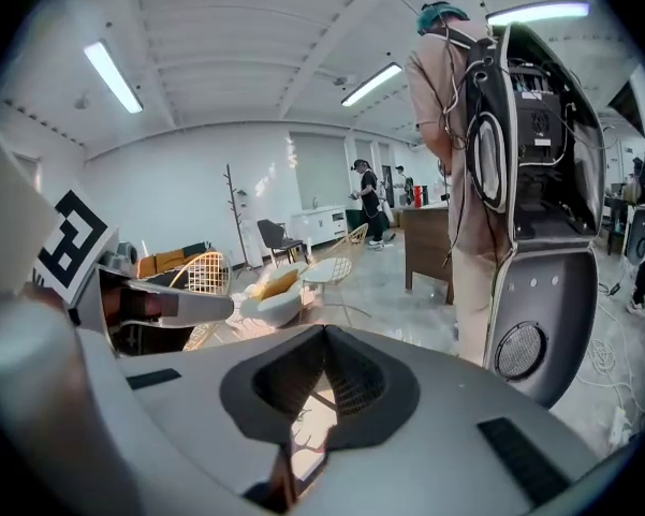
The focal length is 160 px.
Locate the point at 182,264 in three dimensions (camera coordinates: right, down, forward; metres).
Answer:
(-2.207, 0.139, 2.121)

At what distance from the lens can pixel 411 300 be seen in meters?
1.247

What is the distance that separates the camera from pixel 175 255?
6.886 feet

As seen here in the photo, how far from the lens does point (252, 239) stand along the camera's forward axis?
2617mm

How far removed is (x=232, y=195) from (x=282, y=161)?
4.394ft

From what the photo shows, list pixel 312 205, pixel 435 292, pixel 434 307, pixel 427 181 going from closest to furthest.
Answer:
pixel 434 307
pixel 435 292
pixel 312 205
pixel 427 181

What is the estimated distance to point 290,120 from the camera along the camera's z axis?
250.5 cm

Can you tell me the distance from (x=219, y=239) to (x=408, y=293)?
2924 mm

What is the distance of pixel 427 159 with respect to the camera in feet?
12.957

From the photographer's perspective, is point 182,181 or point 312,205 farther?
point 312,205

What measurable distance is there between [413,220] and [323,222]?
203.5 centimetres

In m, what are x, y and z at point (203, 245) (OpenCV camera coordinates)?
(-2.010, -0.189, 2.381)

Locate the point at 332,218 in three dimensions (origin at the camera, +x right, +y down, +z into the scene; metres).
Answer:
(0.189, -0.778, 3.103)

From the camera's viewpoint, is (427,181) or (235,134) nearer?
(235,134)

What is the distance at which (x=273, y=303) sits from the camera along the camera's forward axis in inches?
41.78

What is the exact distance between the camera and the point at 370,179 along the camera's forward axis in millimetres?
2382

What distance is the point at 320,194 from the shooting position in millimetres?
3402

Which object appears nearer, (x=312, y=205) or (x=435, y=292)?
(x=435, y=292)

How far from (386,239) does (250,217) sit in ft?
8.613

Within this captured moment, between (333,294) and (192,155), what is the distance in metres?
3.190

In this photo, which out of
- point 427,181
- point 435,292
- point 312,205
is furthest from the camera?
point 427,181

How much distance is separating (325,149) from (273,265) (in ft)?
9.243

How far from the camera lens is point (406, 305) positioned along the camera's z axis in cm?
121.2
